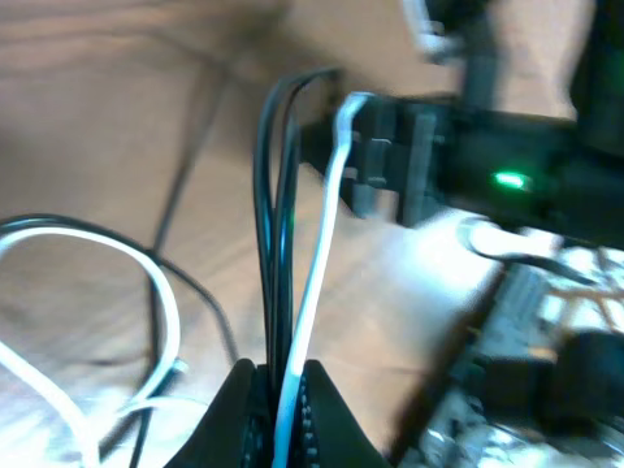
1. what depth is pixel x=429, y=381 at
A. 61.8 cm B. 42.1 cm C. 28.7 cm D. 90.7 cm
B
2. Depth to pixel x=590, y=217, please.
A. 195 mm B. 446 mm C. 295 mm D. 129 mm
A
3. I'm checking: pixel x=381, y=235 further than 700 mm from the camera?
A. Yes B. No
B
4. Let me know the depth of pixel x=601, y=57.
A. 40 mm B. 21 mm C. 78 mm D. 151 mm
D
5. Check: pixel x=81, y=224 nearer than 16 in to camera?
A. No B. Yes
B
